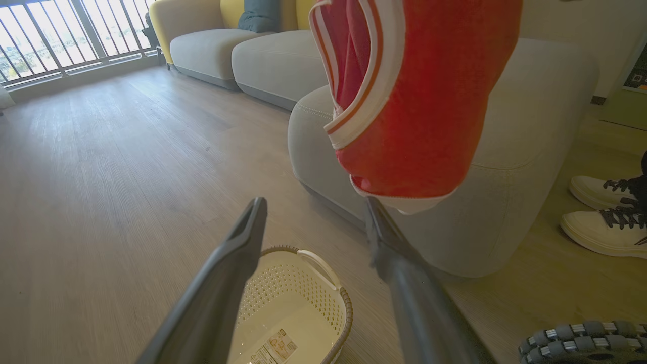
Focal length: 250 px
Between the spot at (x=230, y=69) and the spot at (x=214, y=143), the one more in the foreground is the spot at (x=214, y=143).
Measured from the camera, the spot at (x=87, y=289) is sixty-two centimetres away.
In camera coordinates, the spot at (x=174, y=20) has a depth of two hundred twenty-two centimetres.
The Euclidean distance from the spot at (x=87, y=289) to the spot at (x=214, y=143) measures seventy-five centimetres.
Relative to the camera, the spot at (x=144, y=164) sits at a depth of one hundred eleven centimetres.
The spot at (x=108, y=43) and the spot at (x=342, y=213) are three hundred forty-six centimetres apart.
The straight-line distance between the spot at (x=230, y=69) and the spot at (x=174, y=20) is one hundred thirteen centimetres.
